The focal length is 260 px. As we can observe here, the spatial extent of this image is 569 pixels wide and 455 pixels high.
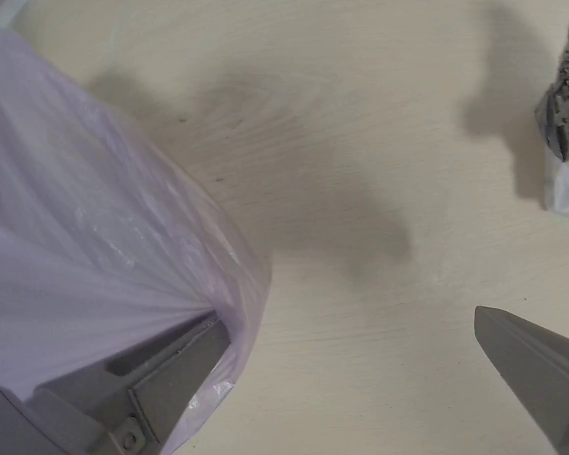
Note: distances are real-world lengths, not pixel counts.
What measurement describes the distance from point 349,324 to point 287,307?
0.141 feet

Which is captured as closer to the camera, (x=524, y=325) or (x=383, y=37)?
(x=524, y=325)

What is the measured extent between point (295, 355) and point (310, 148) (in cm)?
14.2

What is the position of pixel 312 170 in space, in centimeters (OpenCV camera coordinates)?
(1.8, -3.6, 16.6)

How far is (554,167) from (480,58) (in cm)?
9.4

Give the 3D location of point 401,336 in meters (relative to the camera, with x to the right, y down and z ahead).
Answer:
(0.072, 0.074, 0.154)

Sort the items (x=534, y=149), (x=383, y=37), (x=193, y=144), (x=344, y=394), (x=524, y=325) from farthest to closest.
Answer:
(x=193, y=144) > (x=344, y=394) > (x=383, y=37) > (x=534, y=149) > (x=524, y=325)

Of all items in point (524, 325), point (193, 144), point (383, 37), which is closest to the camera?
point (524, 325)

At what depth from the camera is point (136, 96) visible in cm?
21.6

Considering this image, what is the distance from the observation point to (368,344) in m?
0.16

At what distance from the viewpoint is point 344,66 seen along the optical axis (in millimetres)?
155

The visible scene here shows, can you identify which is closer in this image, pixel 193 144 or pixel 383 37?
pixel 383 37

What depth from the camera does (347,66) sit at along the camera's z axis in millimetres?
154

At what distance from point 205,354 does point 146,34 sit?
29.1 cm

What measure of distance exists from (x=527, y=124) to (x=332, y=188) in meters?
0.14

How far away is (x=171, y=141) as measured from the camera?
0.20 metres

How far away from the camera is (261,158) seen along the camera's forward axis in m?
0.18

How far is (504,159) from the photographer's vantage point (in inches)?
4.90

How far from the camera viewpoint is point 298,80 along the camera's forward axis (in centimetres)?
16.6

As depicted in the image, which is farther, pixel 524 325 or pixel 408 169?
pixel 408 169

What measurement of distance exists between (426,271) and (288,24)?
0.21 m

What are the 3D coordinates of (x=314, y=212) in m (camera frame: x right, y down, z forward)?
(0.019, -0.009, 0.168)

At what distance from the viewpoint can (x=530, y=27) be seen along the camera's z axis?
0.338 feet
